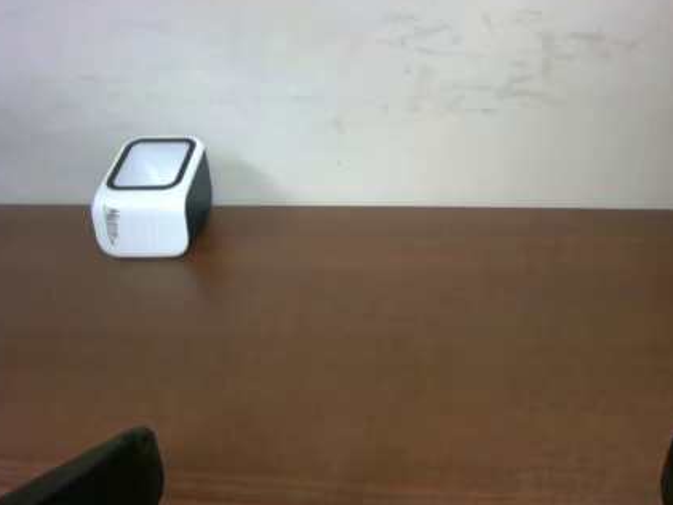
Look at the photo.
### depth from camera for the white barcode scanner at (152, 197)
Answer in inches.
19.3

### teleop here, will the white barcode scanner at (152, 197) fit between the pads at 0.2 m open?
Yes

